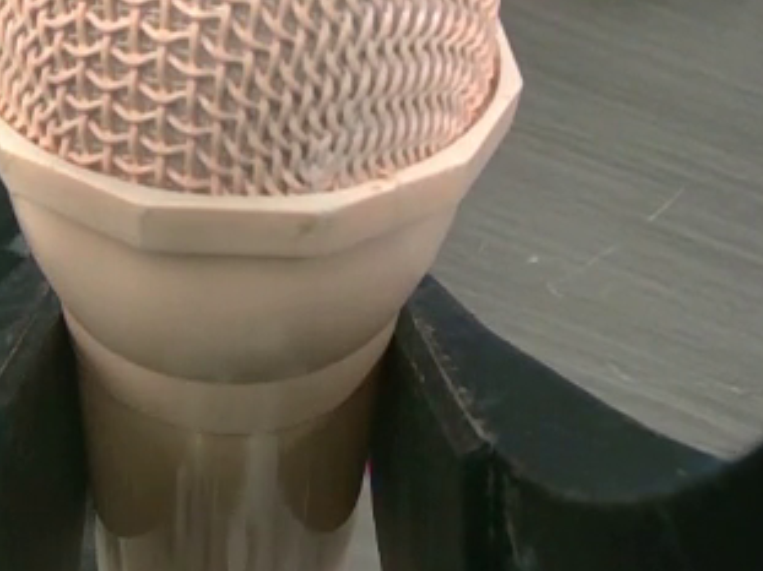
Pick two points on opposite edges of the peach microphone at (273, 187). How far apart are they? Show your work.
Physical size ≈ 3.8 cm
Edges: (8, 187), (467, 187)
Size in pixels = 467 - 8 = 459 px
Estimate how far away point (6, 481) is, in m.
0.081
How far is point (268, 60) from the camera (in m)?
0.079
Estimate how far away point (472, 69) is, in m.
0.090
